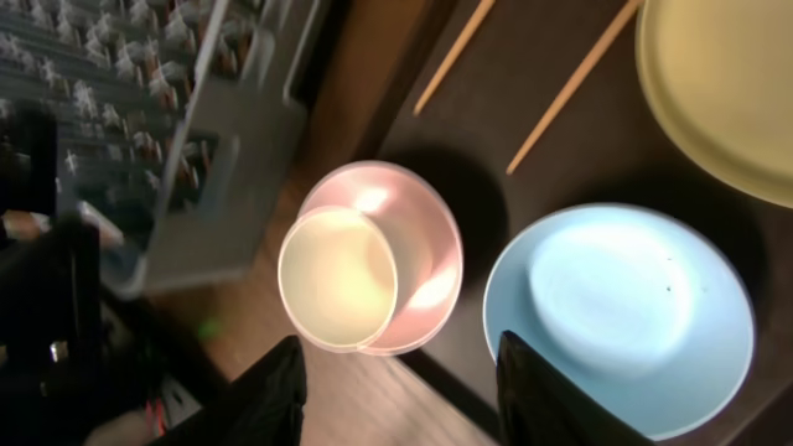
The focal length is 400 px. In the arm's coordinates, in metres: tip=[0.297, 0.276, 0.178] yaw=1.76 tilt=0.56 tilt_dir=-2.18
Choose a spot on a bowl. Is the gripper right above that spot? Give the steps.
Bowl: at (615, 290)
Going straight down, the gripper lands at: (495, 276)
Gap right in the picture: about 0.062 m
Gap up in the picture: about -0.011 m
Picture right, in the arm's axes = (cos(yaw), sin(yaw)) = (cos(1.76), sin(1.76)) = (-0.188, 0.982)
Picture up, in the arm's axes = (-sin(yaw), cos(yaw)) = (-0.982, -0.188)
Move = gap right * picture right + gap up * picture up = 0.062 * (-0.188, 0.982) + (-0.011) * (-0.982, -0.188) = (-0.001, 0.063) m
Target = tip + move = (0.297, 0.276) + (-0.001, 0.063) = (0.296, 0.339) m
Distance to move = sqrt((-0.001)^2 + 0.063^2) = 0.063 m
Lined up (within 0.02 m)? 0.063 >= 0.02, so no
